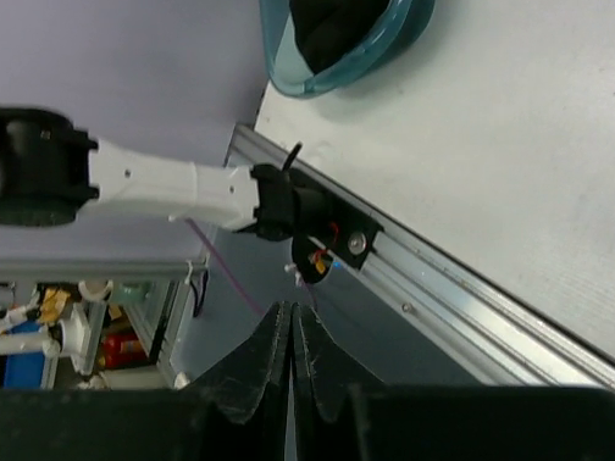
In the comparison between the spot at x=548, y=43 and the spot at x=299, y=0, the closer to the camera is the spot at x=548, y=43.
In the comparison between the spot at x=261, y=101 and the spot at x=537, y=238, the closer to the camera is the spot at x=537, y=238.
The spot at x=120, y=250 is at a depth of 83.8 cm.
